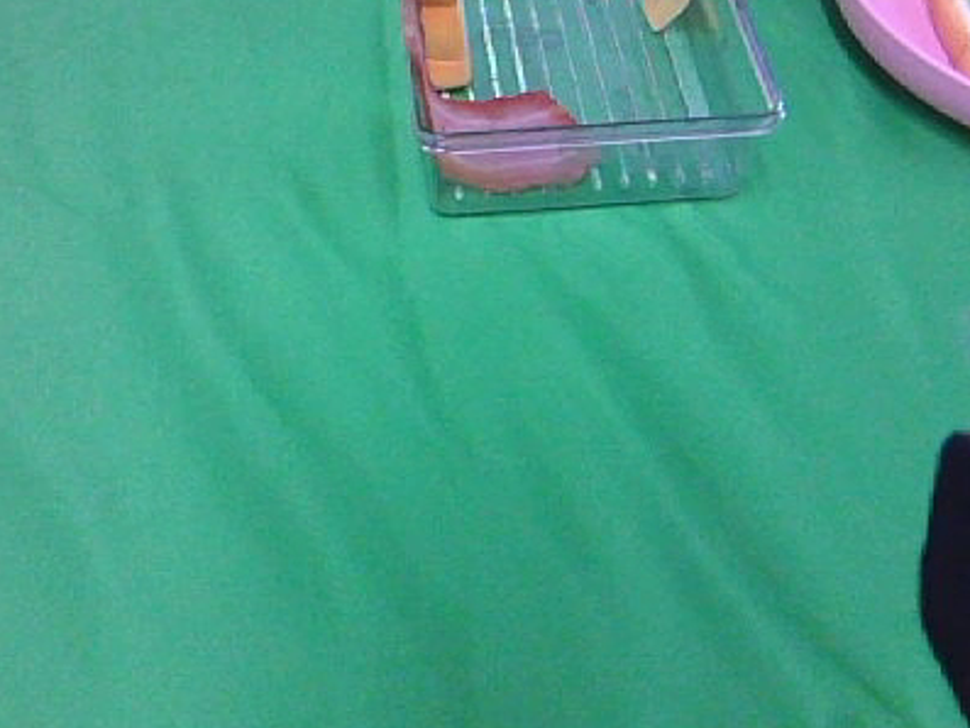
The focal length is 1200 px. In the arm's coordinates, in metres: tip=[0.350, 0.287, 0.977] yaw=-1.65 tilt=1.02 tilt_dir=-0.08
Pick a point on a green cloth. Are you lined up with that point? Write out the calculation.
Green cloth: pixel (392, 524)
Where the gripper would land if it went straight down: below the picture
Error right in the picture ≈ -0.008 m
Error up in the picture ≈ 0.106 m
Picture right, in the arm's axes = (cos(yaw), sin(yaw)) = (cos(-1.65), sin(-1.65)) = (-0.079, -0.997)
Picture up, in the arm's axes = (-sin(yaw), cos(yaw)) = (0.997, -0.079)
Move = error right * picture right + error up * picture up = -0.008 * (-0.079, -0.997) + 0.106 * (0.997, -0.079) = (0.106, 0.000) m
Target = tip + move = (0.350, 0.287) + (0.106, 0.000) = (0.456, 0.287) m
Length of the move = sqrt(0.106^2 + 0.000^2) = 0.106 m
Lined up (within 0.02 m)? 0.106 >= 0.02, so no
